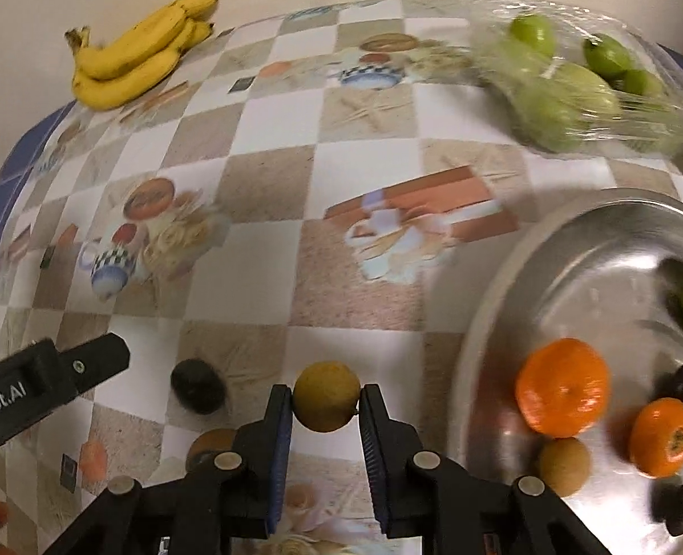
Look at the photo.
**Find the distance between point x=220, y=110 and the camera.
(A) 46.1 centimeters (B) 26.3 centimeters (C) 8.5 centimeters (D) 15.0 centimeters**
B

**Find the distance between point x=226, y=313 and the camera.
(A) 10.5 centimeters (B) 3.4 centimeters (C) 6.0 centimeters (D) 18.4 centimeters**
D

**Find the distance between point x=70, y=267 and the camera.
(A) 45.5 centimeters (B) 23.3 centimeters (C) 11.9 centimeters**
B

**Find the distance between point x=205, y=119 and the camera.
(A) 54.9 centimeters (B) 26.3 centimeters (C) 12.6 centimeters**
B

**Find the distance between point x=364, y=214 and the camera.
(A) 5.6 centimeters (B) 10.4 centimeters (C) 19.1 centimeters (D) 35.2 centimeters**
C

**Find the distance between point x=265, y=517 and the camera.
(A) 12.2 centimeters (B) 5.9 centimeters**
B

